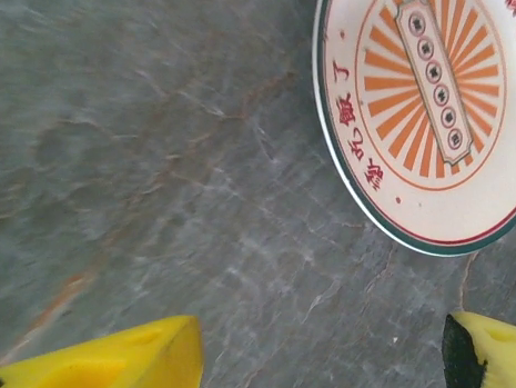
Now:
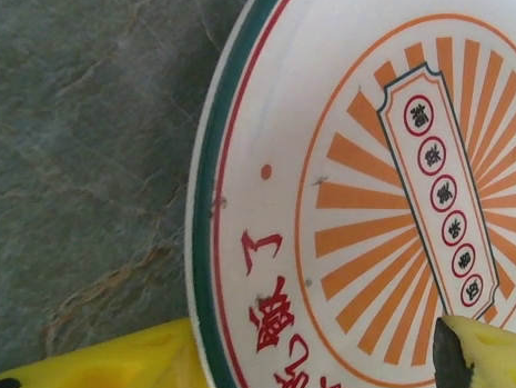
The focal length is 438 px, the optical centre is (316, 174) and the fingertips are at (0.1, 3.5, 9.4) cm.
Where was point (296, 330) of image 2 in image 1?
[356, 125]
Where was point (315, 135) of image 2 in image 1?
[363, 23]
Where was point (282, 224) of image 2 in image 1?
[349, 65]
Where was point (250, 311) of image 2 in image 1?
[336, 101]
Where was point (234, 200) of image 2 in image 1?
[330, 41]
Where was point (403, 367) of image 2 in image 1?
[414, 174]
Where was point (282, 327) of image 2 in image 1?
[350, 119]
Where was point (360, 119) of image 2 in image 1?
[385, 20]
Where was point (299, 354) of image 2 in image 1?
[358, 138]
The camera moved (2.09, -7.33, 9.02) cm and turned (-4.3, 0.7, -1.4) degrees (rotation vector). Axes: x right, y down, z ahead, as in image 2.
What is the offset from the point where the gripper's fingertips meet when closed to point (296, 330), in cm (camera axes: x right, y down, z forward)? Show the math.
Same point in image 1: (356, 125)
Lens distortion: small
Without the rotation = (356, 125) rotated by (4.3, -0.7, 1.4) degrees = (353, 92)
Parallax in y = 92 - 330 = -238 px
Pixels from centre = 92 - 174 = -82 px
Depth = (focal length × move down - pixels from centre × move ahead) / parallax = (438 × (-7.33) - (-82) × 9.02) / (-238) = (-3210.54 - (-739.64)) / (-238) = -2470.9 / (-238) = 10.4 cm
Right of the camera = (x - centre x) × depth / focal length = (296 - 316) × 10.4 / 438 = -0.5 cm
Down from the camera = (y - centre y) × depth / focal length = (330 - 174) × 10.4 / 438 = 3.7 cm
From the fingertips = (right, down, depth) - fingertips = (-0.5, 3.7, 10.4) - (0.1, 3.5, 9.4) = (-0.6, 0.2, 1.0) cm
Would closing now pinch that exact spot? maybe
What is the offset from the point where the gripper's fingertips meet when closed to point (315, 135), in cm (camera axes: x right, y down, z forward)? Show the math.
Same point in image 1: (363, 23)
Lens distortion: small
Without the rotation = (363, 23) rotated by (4.3, -0.7, 1.4) degrees = (363, -13)
Parallax in y = -13 - 135 = -148 px
Pixels from centre = -13 - 174 = -187 px
Depth = (focal length × move down - pixels from centre × move ahead) / parallax = (438 × (-7.33) - (-187) × 9.02) / (-148) = (-3210.54 - (-1686.74)) / (-148) = -1523.8 / (-148) = 10.3 cm
Right of the camera = (x - centre x) × depth / focal length = (315 - 316) × 10.3 / 438 = 0.0 cm
Down from the camera = (y - centre y) × depth / focal length = (135 - 174) × 10.3 / 438 = -0.9 cm
From the fingertips = (right, down, depth) - fingertips = (0.0, -0.9, 10.3) - (0.1, 3.5, 9.4) = (-0.1, -4.4, 0.9) cm
Would closing now pinch that exact spot? no
